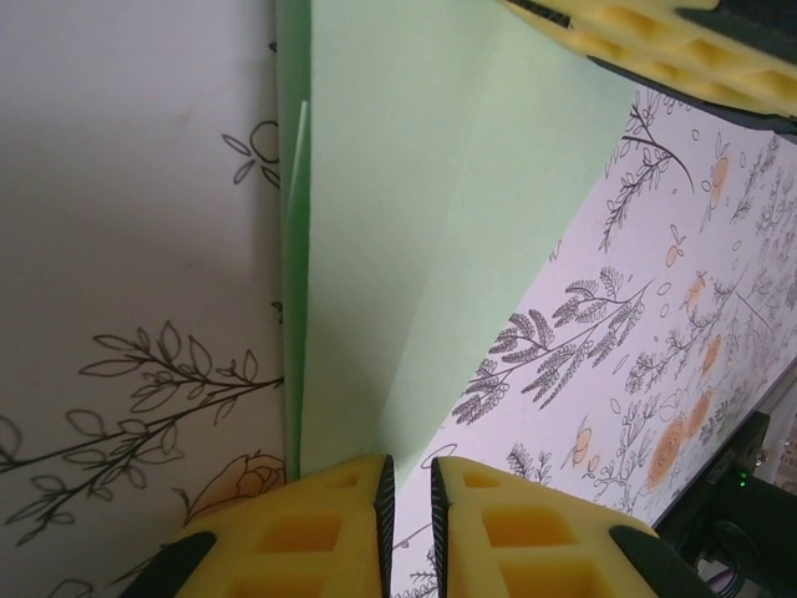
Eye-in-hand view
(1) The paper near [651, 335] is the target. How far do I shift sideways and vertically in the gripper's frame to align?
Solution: 9.3cm right and 2.1cm down
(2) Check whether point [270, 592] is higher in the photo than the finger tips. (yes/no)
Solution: no
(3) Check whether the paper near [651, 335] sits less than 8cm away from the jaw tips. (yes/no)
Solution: no
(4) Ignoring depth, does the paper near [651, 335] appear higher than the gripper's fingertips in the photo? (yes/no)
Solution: yes
